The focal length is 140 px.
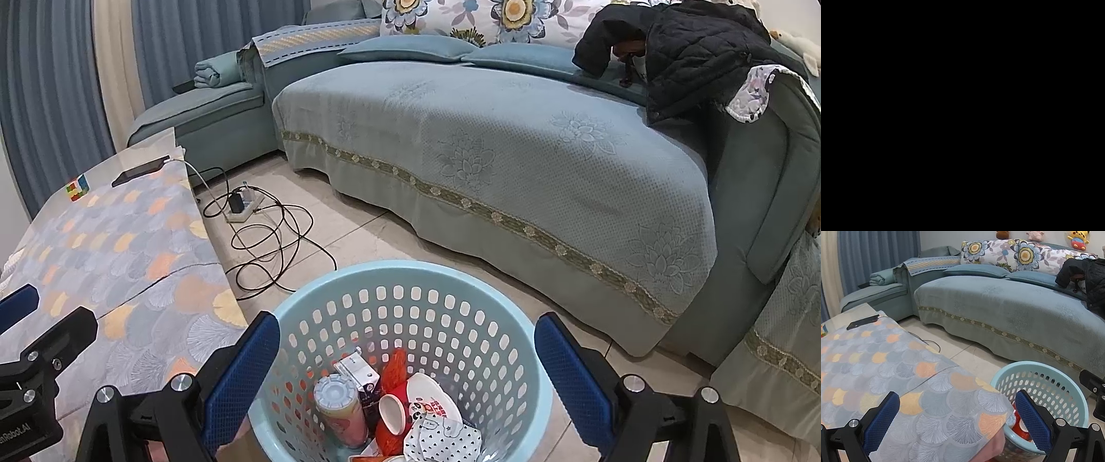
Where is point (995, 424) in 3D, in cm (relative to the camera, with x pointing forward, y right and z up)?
(17.9, 4.7, -11.0)

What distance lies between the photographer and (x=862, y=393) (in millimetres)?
223

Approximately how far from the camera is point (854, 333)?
1.498ft

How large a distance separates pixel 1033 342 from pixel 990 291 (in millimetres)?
373

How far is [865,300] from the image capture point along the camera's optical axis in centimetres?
105.8

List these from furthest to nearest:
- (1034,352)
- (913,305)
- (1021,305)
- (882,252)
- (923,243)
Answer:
(923,243) > (882,252) > (913,305) > (1034,352) > (1021,305)

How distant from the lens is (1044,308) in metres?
0.589

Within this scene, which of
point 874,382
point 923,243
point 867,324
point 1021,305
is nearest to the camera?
point 874,382

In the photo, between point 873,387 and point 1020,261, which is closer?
point 873,387

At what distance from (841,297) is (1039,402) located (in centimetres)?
258.1

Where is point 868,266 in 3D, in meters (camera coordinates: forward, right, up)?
(1.665, -1.486, 1.297)

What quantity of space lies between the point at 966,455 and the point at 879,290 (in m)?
1.504

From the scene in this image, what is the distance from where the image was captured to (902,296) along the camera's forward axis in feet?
4.395

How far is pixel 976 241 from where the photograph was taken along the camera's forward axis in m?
1.272

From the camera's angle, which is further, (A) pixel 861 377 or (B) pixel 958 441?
(A) pixel 861 377

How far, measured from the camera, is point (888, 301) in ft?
4.082

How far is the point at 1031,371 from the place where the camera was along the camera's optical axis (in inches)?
15.36

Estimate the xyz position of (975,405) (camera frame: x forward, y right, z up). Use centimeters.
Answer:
(20.7, 2.0, -9.0)

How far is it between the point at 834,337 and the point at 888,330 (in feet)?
1.012

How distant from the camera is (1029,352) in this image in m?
0.746

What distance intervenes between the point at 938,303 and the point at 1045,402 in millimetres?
989

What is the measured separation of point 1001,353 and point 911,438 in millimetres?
785

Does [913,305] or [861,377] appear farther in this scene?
[913,305]
